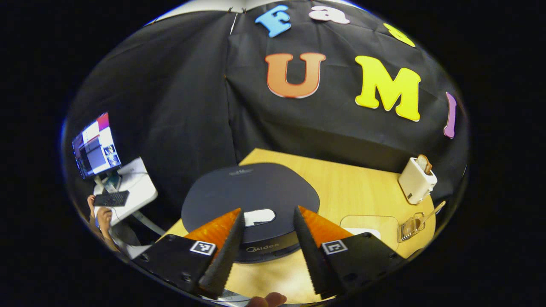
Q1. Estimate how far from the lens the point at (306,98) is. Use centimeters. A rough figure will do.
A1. around 54 cm

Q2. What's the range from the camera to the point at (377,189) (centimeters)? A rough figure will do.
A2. around 43 cm

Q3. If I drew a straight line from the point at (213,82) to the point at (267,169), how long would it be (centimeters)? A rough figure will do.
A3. around 70 cm

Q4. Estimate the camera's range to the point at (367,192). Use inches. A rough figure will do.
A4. around 17 in

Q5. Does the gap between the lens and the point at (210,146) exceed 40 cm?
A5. yes

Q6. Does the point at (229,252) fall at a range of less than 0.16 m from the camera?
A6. yes

